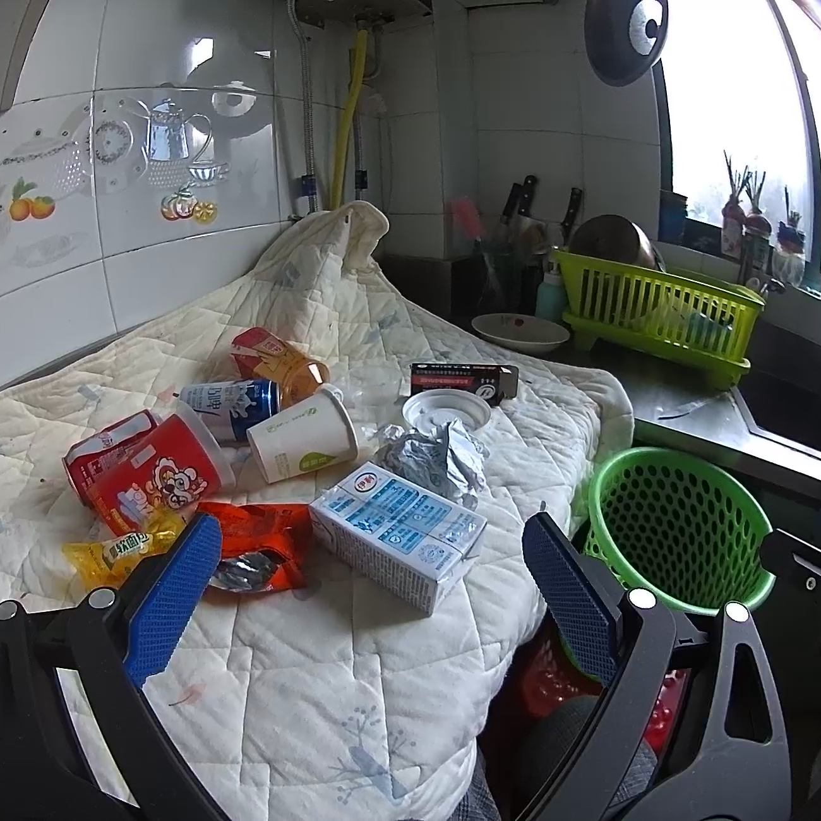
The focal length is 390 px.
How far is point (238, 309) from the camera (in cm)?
56.2
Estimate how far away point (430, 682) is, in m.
0.182
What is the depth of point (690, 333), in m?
0.502
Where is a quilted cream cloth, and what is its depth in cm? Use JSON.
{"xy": [324, 700], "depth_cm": 17.3}
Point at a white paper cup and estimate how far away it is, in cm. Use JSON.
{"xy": [311, 434], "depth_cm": 32.9}
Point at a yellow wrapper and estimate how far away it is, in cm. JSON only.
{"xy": [100, 563], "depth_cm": 19.9}
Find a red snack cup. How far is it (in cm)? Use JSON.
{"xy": [177, 466], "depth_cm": 27.7}
